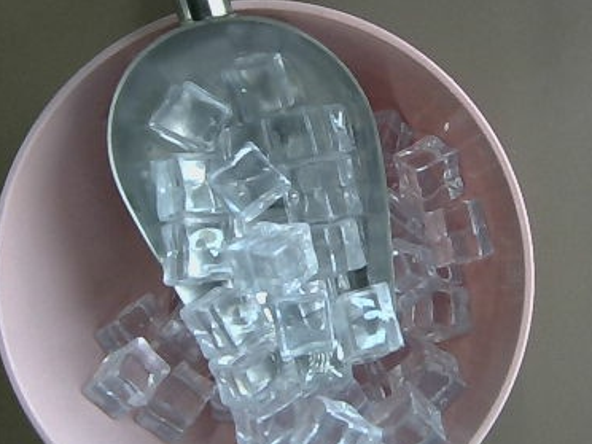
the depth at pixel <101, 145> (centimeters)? around 31.3 cm
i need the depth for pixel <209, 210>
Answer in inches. around 10.9 in
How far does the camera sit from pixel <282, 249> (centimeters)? around 26.4 cm
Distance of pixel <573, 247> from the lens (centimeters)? around 34.0 cm
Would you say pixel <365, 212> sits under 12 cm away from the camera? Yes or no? no
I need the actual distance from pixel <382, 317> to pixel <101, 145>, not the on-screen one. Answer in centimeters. around 13.8 cm
